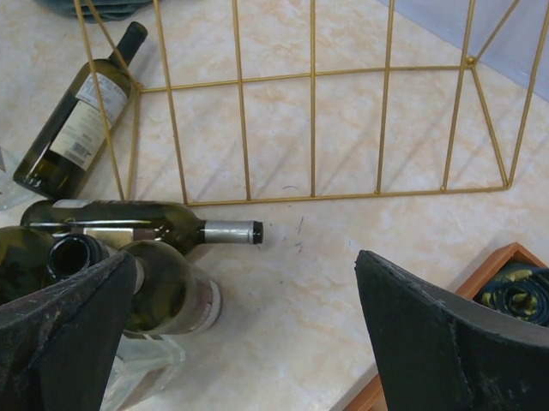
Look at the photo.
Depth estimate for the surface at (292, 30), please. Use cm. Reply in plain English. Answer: In this image, the depth of the surface at (292, 30) is roughly 59.9 cm.
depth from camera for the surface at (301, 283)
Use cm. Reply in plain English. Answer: The z-distance from the camera to the surface at (301, 283) is 46.6 cm.
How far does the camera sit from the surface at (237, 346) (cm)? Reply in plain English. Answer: The surface at (237, 346) is at a depth of 44.3 cm.
